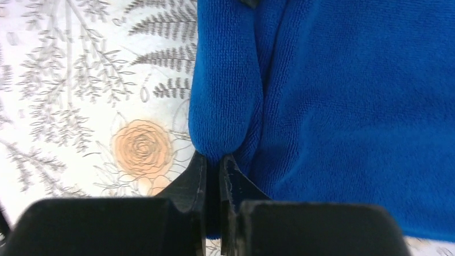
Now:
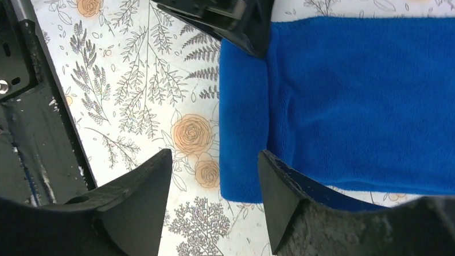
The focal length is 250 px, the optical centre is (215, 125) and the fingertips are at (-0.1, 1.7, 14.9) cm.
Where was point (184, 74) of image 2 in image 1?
[129, 57]
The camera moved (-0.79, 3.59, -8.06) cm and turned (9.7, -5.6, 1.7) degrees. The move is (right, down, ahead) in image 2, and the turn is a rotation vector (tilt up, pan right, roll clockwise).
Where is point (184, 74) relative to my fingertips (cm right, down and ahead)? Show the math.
Same point in image 1: (129, 57)
Lens distortion: small
With the camera's turn undone = (129, 57) rotated by (-9.7, 5.6, -1.7) degrees = (156, 104)
Shift in y = 104 - 74 = 30 px
Pixels from centre = 104 - 125 = -21 px
Depth = (focal length × move down - pixels from centre × move ahead) / shift = (250 × 3.59 - (-21) × (-8.06)) / 30 = (897.5 - 169.26) / 30 = 728.24 / 30 = 24.3 cm
Right of the camera = (x - centre x) × depth / focal length = (184 - 215) × 24.3 / 250 = -3.0 cm
Down from the camera = (y - centre y) × depth / focal length = (74 - 125) × 24.3 / 250 = -5.0 cm
From the fingertips = (right, down, depth) - fingertips = (-3.0, -5.0, 24.3) - (-0.1, 1.7, 14.9) = (-2.9, -6.7, 9.4) cm
Between the fingers? no
